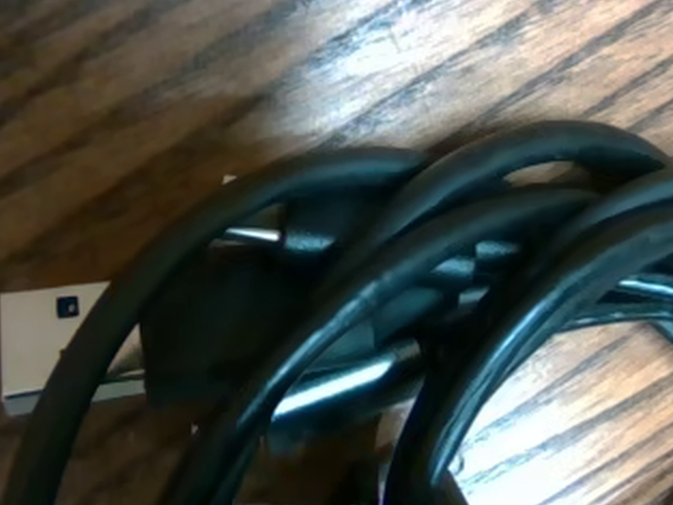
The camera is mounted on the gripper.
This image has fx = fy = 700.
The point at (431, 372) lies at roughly 0.085 m from the camera.
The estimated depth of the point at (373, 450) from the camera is 0.098 m.
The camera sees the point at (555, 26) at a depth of 0.086 m.
